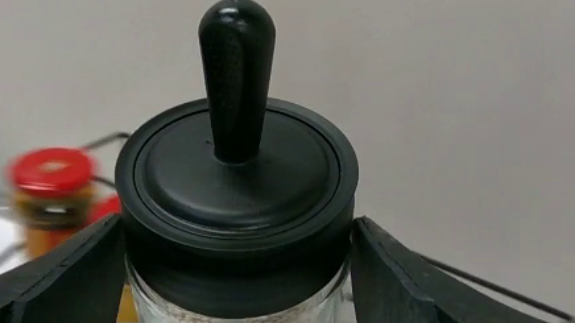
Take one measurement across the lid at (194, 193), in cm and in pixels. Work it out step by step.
Actual size ≈ 6.0 cm
Endpoints: (125, 237), (317, 116)
Apparent size = √((317 - 125)² + (237 - 116)²) = 227 px
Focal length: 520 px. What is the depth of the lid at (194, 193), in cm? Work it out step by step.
Distance = focal length × actual size / apparent size = 520 × 6.0 / 227 = 13.7 cm
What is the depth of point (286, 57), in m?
0.540
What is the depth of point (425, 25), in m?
0.469
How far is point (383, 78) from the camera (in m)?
0.505
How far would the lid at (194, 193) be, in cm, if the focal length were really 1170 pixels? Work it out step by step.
Distance = focal length × actual size / apparent size = 1170 × 6.0 / 227 = 30.9 cm
